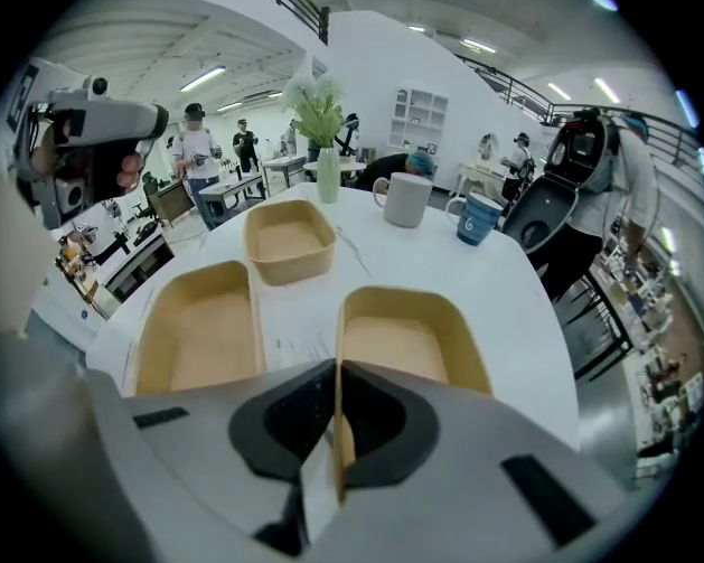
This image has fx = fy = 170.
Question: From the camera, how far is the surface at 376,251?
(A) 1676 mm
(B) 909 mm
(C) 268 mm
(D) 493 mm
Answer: C

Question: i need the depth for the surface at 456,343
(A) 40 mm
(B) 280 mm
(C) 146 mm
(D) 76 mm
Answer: C

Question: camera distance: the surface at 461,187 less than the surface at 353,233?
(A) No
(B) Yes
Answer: A

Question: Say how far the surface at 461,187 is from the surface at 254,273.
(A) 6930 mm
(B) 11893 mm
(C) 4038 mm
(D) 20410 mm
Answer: C

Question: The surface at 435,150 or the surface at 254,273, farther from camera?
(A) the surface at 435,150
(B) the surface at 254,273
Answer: A

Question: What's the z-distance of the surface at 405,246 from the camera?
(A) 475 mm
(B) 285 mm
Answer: B

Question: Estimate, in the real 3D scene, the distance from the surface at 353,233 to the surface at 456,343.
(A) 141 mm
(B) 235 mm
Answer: B

